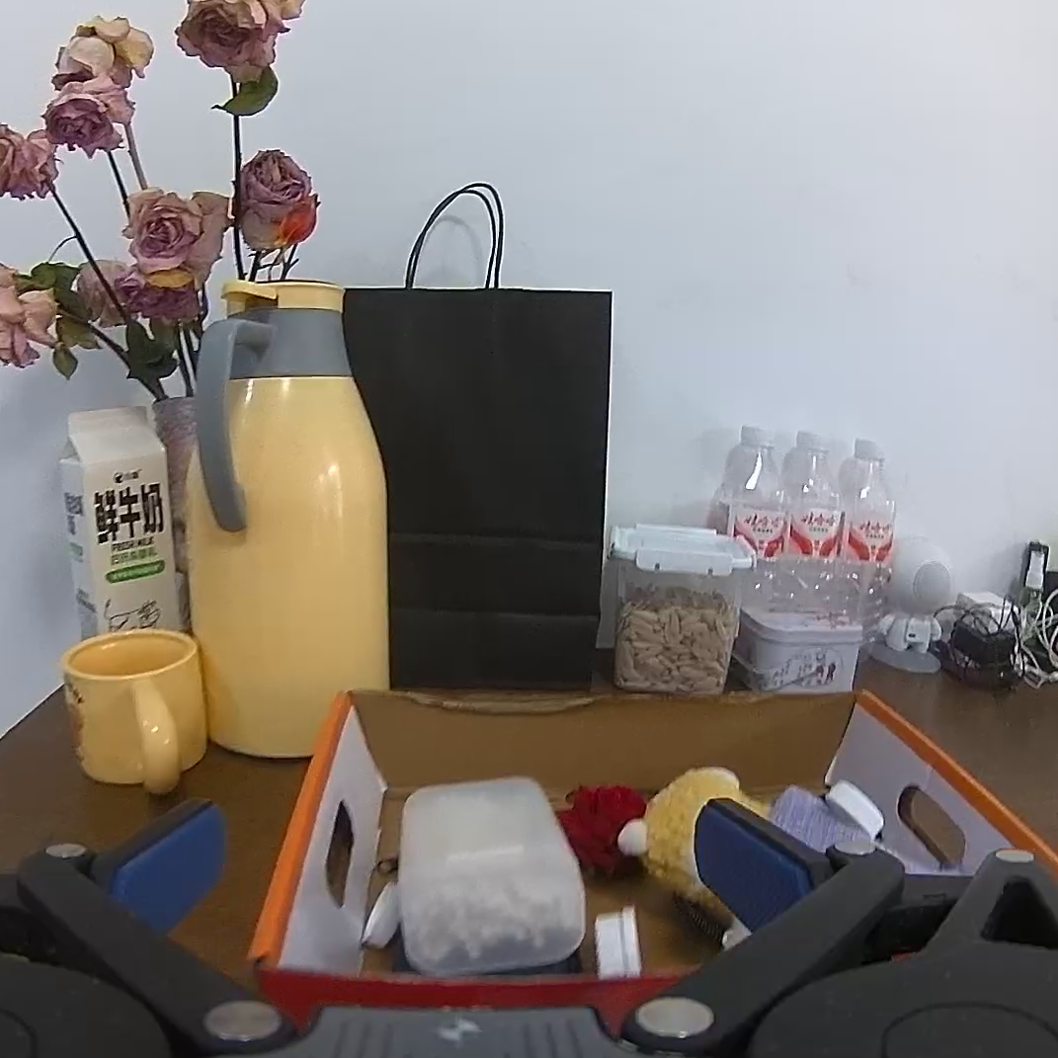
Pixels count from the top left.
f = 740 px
The physical width of the yellow thermos jug comes out to 13.1 cm.
From where the picture was taken, the milk carton at (112, 464) is about 50.4 cm away.
